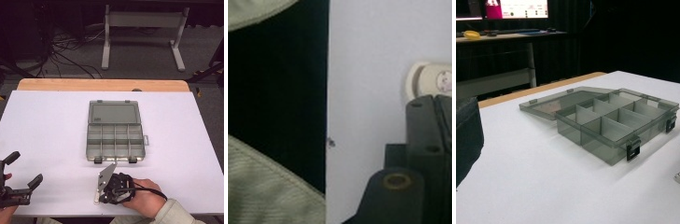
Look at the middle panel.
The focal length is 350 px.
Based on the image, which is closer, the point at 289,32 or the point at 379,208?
the point at 379,208

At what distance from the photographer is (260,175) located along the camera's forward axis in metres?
0.17

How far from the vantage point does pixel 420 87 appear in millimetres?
115

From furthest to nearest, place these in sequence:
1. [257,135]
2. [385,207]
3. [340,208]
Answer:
1. [257,135]
2. [340,208]
3. [385,207]

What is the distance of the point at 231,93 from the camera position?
0.614 ft

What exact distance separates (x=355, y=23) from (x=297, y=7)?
0.297ft

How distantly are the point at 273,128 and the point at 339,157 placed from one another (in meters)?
0.09

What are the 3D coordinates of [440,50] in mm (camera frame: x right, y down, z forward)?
(35, -22, 117)

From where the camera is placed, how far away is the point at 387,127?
0.12 metres

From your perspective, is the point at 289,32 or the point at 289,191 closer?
the point at 289,191

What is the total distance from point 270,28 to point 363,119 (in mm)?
111

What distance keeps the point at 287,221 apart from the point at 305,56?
0.09 m

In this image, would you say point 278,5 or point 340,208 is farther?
point 278,5

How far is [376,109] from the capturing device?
12.0 cm

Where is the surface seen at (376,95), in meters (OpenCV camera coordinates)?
(0.013, -0.006, 0.121)

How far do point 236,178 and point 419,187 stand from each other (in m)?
0.12

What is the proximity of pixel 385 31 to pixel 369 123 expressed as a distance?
3.4 centimetres

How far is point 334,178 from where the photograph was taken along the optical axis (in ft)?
0.39

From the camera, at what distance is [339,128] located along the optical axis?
0.401 feet

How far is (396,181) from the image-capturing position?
0.07m

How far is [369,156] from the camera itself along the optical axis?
11.7 centimetres

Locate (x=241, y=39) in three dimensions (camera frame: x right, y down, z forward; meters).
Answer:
(-0.051, -0.039, 0.196)

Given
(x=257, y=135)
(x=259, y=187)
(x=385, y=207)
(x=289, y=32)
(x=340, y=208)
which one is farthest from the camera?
(x=289, y=32)
